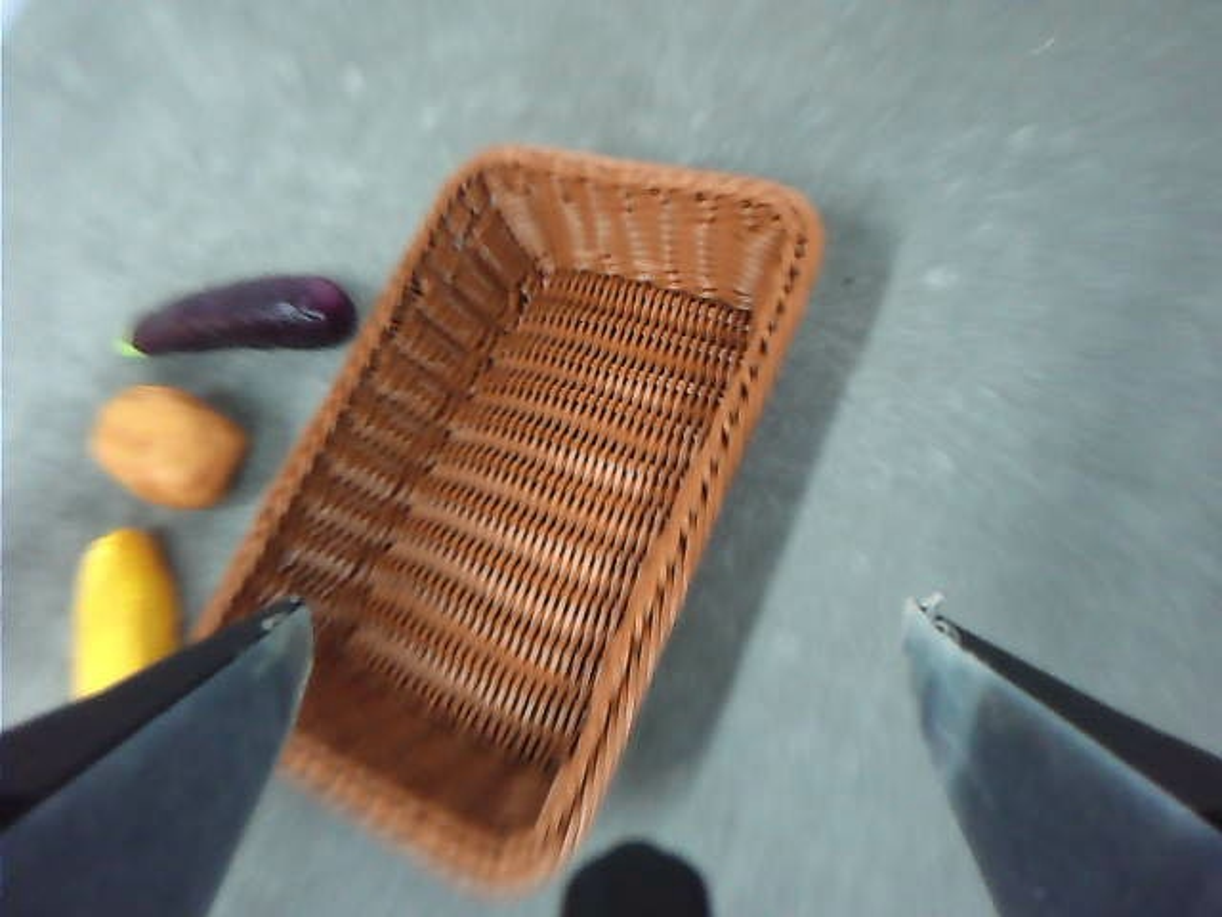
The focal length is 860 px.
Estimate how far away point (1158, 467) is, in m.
0.336
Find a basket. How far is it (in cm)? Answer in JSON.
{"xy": [533, 497], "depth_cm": 39.8}
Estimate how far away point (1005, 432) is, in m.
0.358
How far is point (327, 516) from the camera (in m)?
0.384
